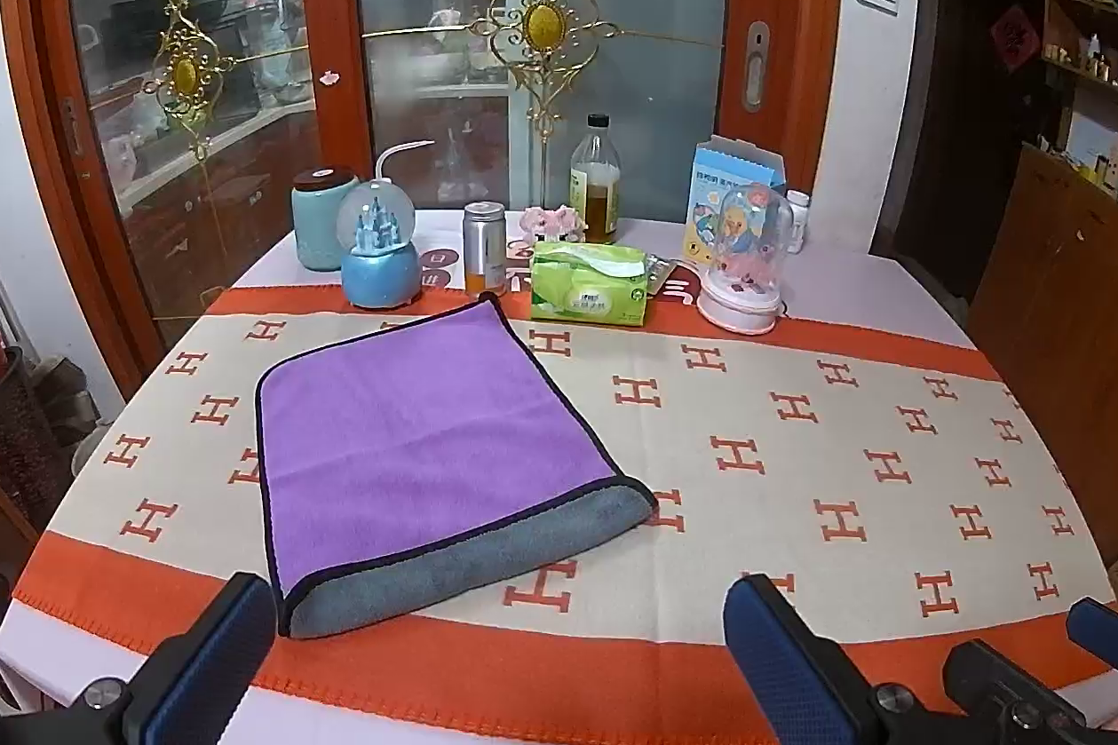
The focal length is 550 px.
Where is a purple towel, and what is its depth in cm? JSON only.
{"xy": [425, 466], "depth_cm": 45.9}
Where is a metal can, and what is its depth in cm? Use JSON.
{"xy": [485, 217], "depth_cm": 61.3}
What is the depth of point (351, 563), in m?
0.37
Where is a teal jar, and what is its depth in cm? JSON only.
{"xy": [317, 194], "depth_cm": 67.1}
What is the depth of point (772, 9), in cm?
60.5
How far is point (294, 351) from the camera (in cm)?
60.3
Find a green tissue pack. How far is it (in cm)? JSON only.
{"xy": [578, 281], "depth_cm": 59.3}
